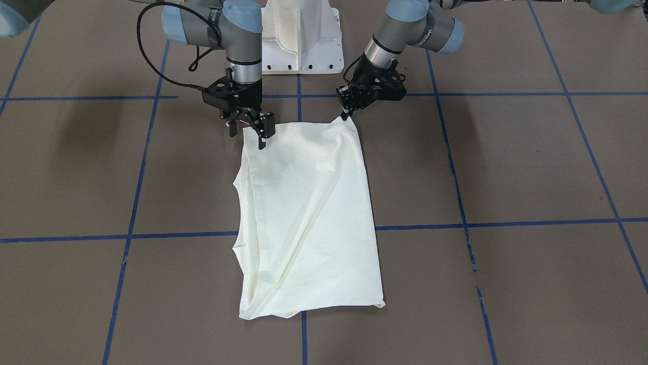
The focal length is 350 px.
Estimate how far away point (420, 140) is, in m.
0.959
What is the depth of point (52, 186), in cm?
85.0
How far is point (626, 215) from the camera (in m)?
0.887
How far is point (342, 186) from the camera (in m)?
0.876
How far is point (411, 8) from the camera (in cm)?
68.4
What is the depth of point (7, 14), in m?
0.663
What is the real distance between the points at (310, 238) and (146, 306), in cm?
38.0
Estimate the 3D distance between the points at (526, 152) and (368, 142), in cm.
43.7
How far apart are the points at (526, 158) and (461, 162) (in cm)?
18.2
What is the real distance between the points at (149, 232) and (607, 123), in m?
1.275
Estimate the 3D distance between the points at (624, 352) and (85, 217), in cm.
124.2
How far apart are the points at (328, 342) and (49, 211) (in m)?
0.716
